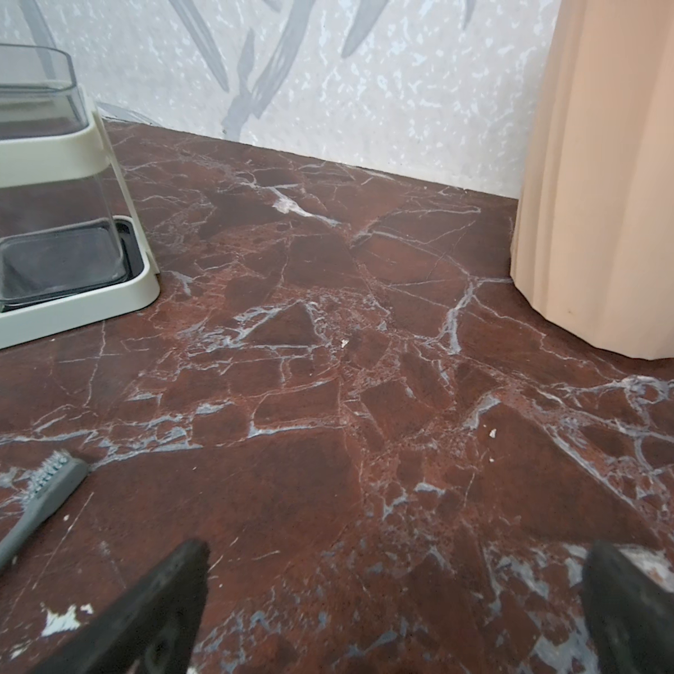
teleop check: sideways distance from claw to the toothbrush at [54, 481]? 6 inches to the left, more or less.
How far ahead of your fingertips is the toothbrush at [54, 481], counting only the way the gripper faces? Something like 2 inches.
